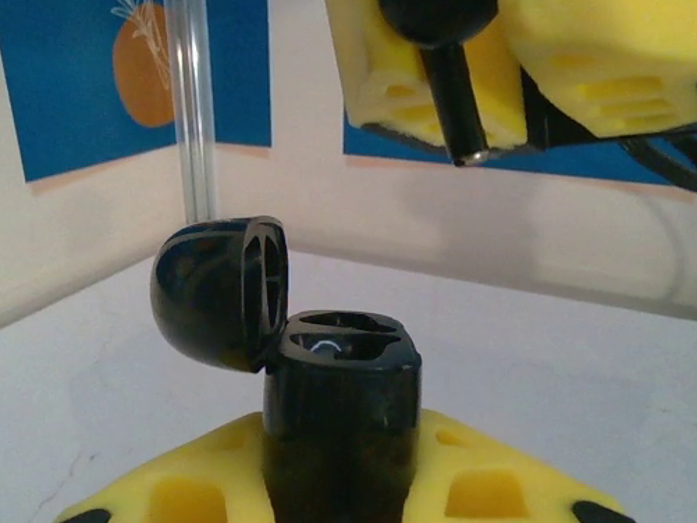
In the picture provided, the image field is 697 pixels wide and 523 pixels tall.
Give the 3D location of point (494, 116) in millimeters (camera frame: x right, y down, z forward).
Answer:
(27, -27, 100)

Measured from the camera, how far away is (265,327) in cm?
7.6

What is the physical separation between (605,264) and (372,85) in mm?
647

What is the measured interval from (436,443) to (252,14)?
0.74 metres

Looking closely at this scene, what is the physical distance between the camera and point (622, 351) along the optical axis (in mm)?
519

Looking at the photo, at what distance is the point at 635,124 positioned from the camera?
0.09 metres

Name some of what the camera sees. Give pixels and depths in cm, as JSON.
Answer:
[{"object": "charging case", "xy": [338, 426], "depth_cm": 6.5}, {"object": "lid", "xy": [217, 291], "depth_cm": 6.9}]

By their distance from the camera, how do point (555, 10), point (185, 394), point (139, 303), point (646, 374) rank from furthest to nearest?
1. point (139, 303)
2. point (646, 374)
3. point (185, 394)
4. point (555, 10)

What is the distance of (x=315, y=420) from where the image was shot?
6.5cm

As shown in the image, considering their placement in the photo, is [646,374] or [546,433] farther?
[646,374]

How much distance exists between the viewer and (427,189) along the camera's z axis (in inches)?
27.69

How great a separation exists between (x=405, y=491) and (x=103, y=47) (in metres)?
0.70

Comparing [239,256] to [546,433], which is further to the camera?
[546,433]

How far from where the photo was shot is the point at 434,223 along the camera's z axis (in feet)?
2.34

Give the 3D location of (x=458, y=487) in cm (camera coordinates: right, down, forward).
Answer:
(1.4, 2.9, 7.0)

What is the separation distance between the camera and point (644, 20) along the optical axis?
64 mm

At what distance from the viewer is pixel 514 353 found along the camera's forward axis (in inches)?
20.13

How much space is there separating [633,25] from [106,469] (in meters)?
0.40
